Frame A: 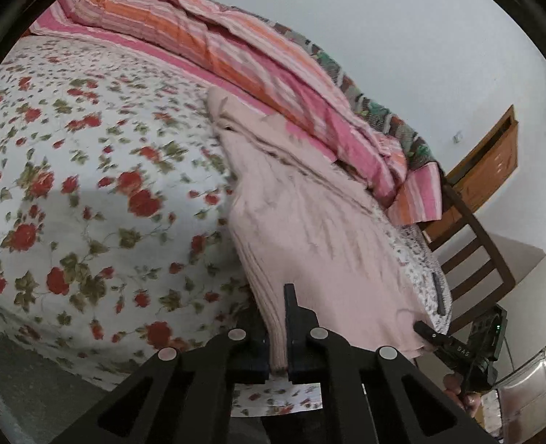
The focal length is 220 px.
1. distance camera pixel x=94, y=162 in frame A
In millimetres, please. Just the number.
121
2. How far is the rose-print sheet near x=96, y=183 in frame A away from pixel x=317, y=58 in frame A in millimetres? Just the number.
738
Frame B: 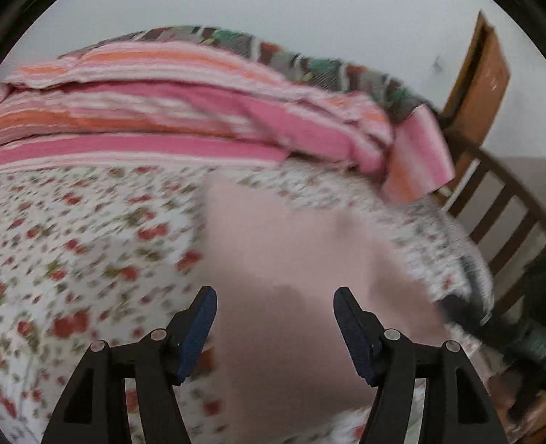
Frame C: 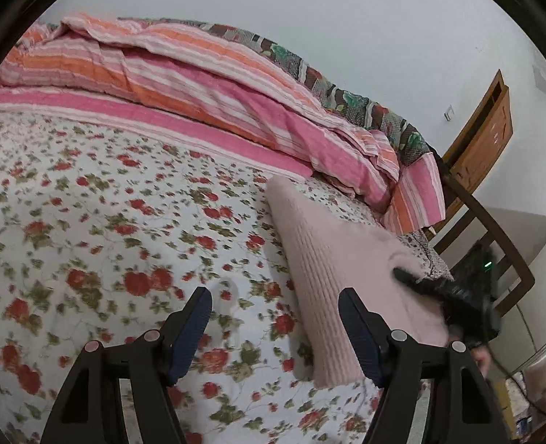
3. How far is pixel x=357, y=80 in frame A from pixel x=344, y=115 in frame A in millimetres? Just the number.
297
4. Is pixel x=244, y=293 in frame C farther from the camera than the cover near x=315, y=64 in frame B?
no
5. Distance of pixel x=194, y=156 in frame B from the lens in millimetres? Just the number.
396
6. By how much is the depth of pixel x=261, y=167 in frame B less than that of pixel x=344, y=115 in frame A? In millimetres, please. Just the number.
149
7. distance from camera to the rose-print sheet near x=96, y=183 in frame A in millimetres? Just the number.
119
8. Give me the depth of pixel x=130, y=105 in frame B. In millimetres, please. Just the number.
326
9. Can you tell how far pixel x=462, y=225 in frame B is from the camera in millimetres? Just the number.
522
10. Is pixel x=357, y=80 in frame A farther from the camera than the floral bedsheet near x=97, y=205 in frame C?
yes
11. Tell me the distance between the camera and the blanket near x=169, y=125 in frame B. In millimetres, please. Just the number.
388
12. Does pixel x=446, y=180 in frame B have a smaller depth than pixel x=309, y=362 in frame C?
no
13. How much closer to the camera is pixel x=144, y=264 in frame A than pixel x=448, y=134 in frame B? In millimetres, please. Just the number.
409
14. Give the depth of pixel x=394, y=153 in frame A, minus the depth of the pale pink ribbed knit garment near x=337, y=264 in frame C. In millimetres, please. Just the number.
500
